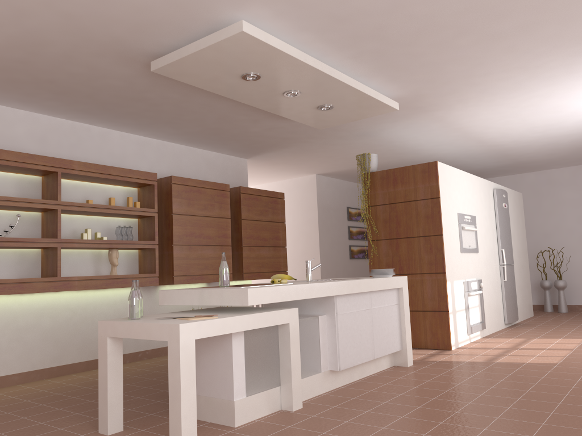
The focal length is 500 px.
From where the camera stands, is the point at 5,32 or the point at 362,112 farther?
the point at 362,112

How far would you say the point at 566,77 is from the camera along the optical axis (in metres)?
4.49

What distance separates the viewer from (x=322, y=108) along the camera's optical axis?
15.1 ft

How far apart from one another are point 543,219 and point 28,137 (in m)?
8.26

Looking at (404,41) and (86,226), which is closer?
(404,41)

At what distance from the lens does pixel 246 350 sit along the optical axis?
3060mm

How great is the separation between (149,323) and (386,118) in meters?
3.72

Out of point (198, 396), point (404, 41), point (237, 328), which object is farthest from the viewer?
point (404, 41)

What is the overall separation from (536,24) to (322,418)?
2975mm

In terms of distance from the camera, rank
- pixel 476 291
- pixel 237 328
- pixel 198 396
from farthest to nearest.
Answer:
pixel 476 291 > pixel 198 396 > pixel 237 328

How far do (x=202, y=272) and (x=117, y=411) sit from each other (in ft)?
9.47

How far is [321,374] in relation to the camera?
364 centimetres

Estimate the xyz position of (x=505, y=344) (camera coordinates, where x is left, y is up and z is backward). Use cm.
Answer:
(-230, -136, -541)

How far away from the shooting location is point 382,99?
4.50m

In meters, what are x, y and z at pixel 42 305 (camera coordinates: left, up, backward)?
(2.30, -0.82, -4.68)

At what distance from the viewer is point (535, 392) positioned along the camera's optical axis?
342 cm

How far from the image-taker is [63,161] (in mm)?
4595

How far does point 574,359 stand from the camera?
448cm

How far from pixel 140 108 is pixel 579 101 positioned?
4.44 metres

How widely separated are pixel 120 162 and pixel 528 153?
19.2 feet

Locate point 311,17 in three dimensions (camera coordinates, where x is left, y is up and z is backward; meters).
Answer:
(-0.13, 1.29, -3.22)

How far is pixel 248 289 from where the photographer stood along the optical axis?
293 cm
